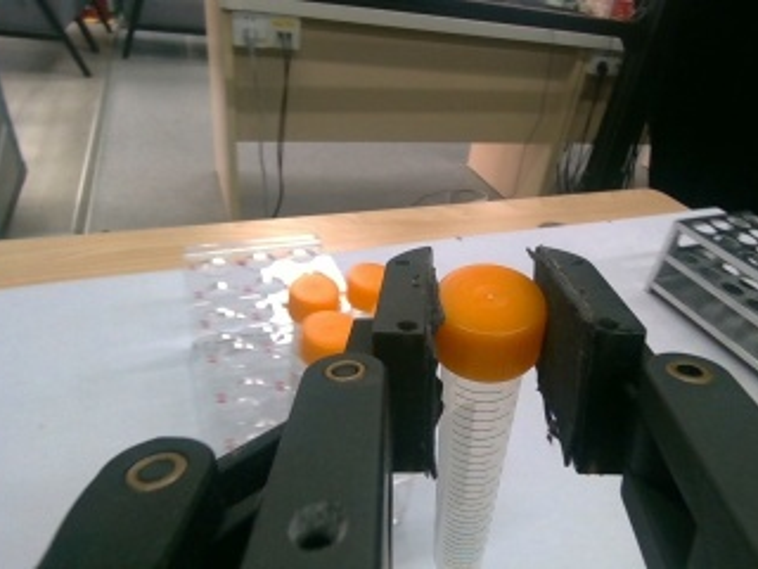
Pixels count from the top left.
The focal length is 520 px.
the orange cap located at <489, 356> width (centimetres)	1.9
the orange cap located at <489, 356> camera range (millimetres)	97
